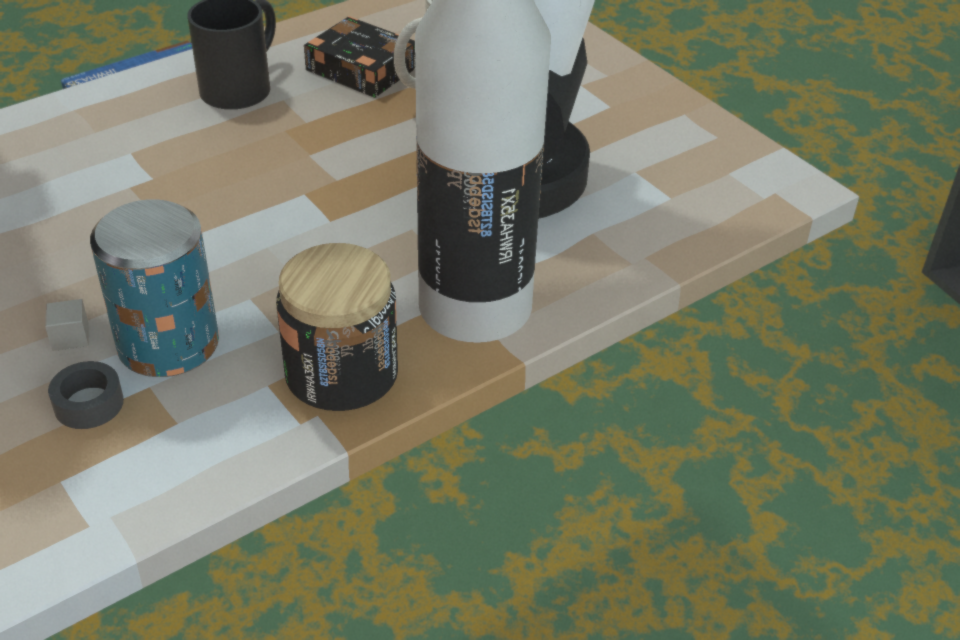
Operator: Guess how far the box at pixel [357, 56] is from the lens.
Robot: I'd estimate 115.5 cm.
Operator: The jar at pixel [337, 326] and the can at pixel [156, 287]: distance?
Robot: ~12.7 cm
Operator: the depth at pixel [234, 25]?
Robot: Maybe 114.8 cm.
